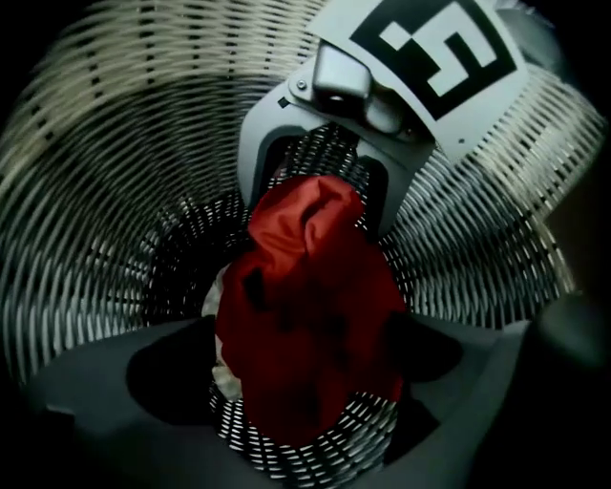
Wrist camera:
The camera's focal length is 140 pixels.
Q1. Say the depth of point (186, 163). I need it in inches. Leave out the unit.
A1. 4.6

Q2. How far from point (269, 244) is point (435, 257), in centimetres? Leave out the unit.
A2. 18.7

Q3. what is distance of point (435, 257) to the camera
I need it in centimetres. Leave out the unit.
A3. 13.6

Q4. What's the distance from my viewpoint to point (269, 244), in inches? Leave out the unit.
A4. 5.1

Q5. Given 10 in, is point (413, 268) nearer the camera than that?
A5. Yes

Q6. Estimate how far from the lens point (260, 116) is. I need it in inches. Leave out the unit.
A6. 3.6

